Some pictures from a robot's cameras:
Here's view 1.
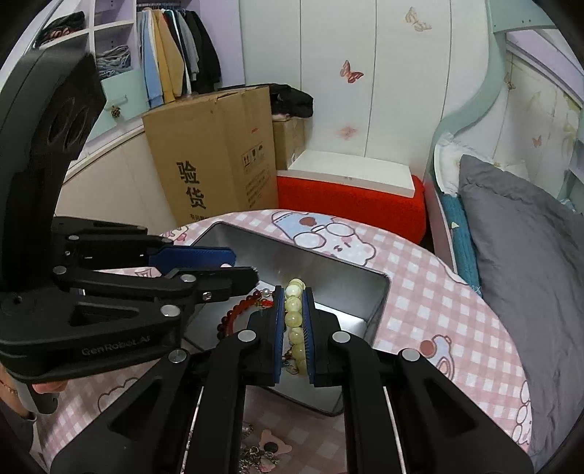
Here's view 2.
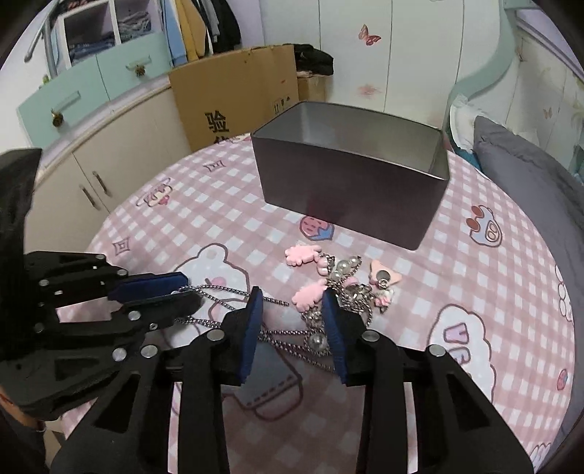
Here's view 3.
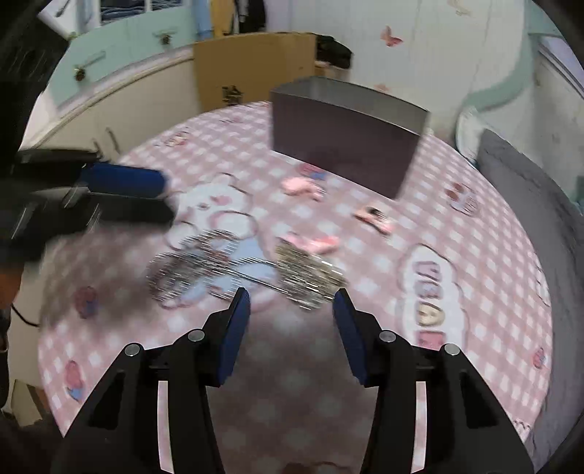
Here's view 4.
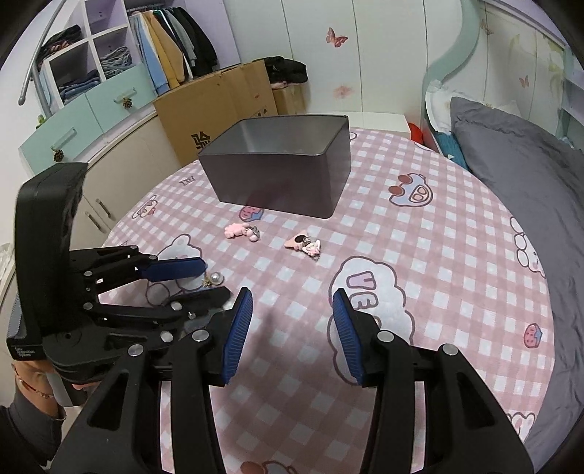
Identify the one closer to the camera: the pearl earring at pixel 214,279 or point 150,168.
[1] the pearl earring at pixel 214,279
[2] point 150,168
[1]
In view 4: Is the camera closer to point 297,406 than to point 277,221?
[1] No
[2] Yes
[2]
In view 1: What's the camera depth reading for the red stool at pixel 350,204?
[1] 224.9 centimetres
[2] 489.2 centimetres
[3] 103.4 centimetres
[3]
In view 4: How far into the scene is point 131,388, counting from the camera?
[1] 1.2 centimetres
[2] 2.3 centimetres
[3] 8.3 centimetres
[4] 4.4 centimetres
[4]
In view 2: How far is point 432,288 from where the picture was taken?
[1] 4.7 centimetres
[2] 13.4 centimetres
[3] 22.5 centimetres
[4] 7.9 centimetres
[2]
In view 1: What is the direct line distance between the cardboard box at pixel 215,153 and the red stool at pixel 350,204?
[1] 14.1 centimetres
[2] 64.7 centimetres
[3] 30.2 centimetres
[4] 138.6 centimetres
[2]
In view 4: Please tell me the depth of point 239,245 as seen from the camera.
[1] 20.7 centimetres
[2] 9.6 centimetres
[1]
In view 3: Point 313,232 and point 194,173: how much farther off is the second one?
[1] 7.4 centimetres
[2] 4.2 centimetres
[2]
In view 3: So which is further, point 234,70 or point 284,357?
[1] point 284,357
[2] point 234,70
[2]
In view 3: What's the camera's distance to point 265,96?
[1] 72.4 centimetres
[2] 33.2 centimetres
[1]
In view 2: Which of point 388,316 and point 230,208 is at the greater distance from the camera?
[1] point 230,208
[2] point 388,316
[1]
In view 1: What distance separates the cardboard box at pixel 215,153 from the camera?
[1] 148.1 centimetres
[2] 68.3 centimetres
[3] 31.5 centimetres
[2]
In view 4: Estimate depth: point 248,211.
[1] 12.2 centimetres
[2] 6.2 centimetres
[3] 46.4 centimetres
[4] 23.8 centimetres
[4]
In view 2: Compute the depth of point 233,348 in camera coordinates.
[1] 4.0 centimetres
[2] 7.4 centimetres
[2]
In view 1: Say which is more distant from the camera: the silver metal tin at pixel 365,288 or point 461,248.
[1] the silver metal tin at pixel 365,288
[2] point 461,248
[2]
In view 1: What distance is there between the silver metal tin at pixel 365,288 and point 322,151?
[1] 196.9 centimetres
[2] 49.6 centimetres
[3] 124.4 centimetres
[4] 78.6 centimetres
[3]
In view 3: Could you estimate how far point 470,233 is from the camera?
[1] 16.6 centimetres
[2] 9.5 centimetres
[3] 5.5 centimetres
[1]
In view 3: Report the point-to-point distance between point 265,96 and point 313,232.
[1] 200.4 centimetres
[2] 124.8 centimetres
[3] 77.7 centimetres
[3]
